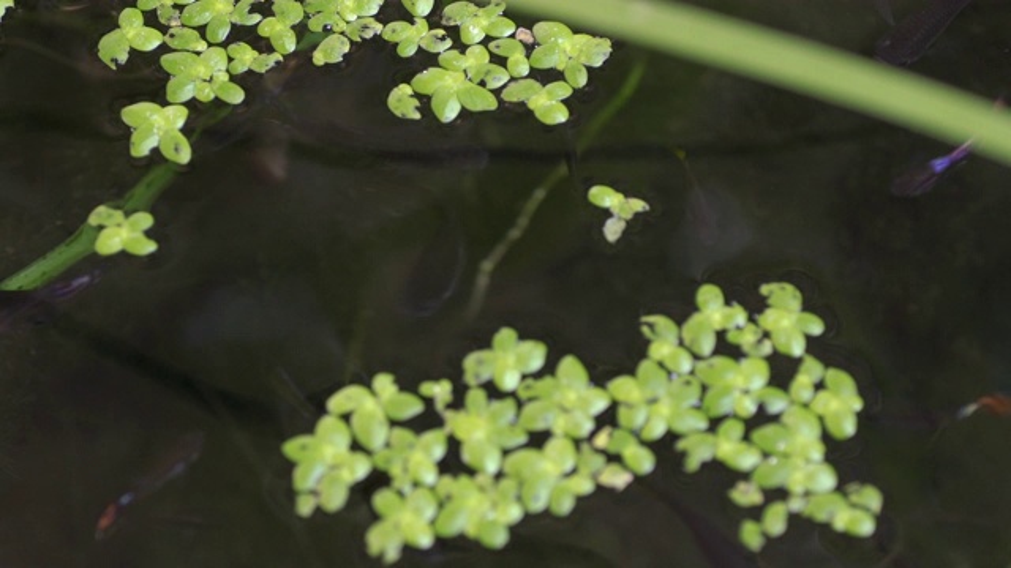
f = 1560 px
the thin submerged stem near <545, 188> camera range: 0.202 m
the aquatic plant near <615, 209> camera depth: 0.198 m
the floating duckweed cluster near <586, 453> z distance from camera: 0.180 m
sensor-to-pair of green leaves near <122, 231> distance: 0.194 m
depth reading for the small fish near <152, 480>: 0.187 m
line length the floating duckweed cluster near <586, 453> to the thin submerged stem near <545, 188>: 0.039 m
camera depth of the spot at <490, 474>: 0.179 m
